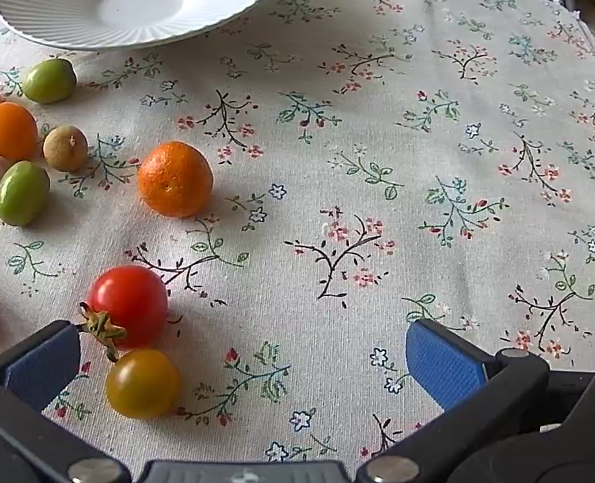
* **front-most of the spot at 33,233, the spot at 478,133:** The spot at 33,233.
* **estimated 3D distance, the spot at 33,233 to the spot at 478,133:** 0.271 meters.
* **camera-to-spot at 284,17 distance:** 0.358 meters.
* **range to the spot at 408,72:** 0.336 meters.
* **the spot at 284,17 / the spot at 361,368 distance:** 0.268 meters.
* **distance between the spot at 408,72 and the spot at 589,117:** 0.152 meters.
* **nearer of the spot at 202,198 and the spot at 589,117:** The spot at 202,198.
